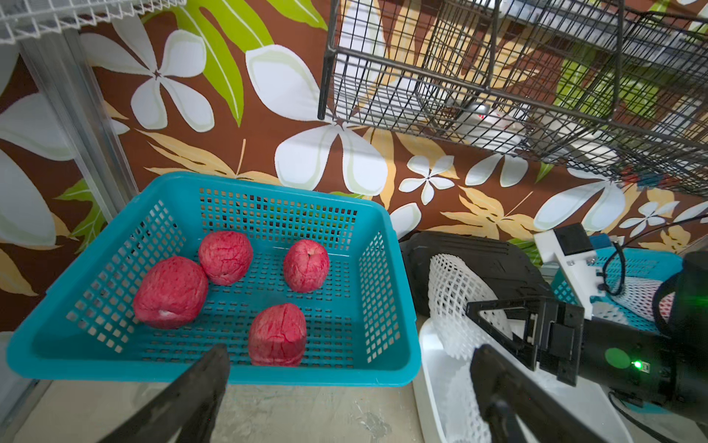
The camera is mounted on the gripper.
wrist-cam vertical offset from the gripper axis to the white tray at x=583, y=399:
26 centimeters down
the teal basket at x=82, y=337 lateral side relative to the gripper:
left
the white tray at x=583, y=399 offset left or right of the jaws:
31 centimeters right
forward gap from the fingertips along the gripper's axis to the teal basket at x=82, y=337:
10 centimeters
the white tray at x=583, y=399 along-axis distance ahead of gripper:
13 centimeters
